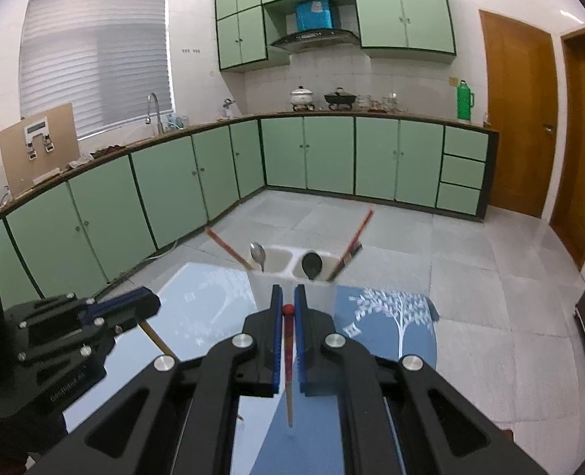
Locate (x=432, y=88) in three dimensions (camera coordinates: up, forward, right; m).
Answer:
(1.386, 1.755, 1.330)

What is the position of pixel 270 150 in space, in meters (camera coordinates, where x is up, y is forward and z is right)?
(0.853, 2.342, -0.210)

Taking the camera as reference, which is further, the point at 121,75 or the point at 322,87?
the point at 322,87

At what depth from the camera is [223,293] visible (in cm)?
51.3

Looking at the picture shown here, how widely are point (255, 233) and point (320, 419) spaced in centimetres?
157.9

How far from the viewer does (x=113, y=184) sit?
115.8 cm

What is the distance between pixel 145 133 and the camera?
170.6 centimetres

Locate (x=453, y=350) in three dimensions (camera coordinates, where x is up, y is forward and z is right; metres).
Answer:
(-0.482, 0.815, 0.684)

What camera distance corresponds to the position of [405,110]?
2006mm

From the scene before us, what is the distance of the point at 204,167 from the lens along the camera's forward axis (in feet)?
5.71

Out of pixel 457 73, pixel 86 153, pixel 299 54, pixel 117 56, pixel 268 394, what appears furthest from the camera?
pixel 299 54

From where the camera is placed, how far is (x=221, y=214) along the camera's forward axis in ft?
6.92

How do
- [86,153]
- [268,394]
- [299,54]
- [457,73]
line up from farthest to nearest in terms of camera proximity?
[299,54] > [457,73] > [86,153] > [268,394]

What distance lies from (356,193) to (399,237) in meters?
0.70

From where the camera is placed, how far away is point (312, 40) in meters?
1.70

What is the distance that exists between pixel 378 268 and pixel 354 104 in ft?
5.17

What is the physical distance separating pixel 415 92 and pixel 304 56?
47.74 inches

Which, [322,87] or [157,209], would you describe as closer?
[157,209]

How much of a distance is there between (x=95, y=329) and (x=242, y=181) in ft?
7.27

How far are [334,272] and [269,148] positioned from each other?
2.21 metres

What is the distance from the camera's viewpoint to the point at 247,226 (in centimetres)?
189.0

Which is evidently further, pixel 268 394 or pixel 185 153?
pixel 185 153

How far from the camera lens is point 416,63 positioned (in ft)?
5.59
